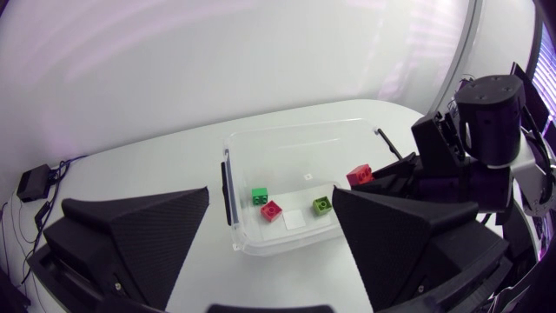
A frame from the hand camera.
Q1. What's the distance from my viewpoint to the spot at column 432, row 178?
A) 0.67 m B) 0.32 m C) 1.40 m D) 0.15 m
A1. D

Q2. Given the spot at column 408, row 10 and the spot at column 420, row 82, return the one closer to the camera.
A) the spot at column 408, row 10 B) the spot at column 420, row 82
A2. A

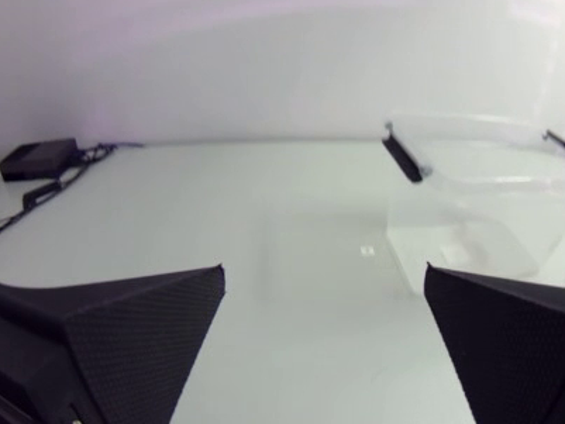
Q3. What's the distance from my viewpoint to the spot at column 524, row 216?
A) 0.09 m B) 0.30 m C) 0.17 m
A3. B

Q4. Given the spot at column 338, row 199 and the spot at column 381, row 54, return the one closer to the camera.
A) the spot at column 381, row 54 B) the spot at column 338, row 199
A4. B

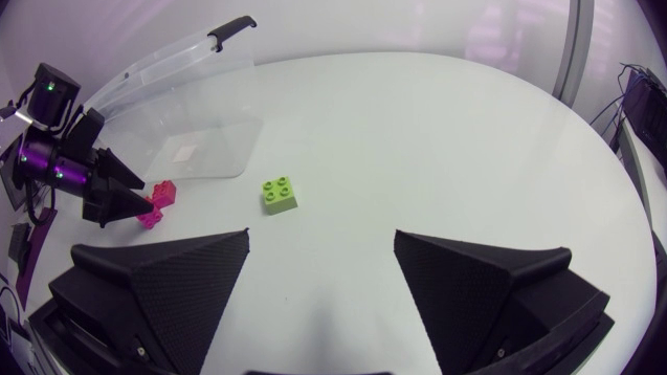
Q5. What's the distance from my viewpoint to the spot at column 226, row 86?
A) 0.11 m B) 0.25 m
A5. B

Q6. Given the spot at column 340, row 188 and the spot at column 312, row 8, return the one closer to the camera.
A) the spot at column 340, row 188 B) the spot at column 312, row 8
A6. A

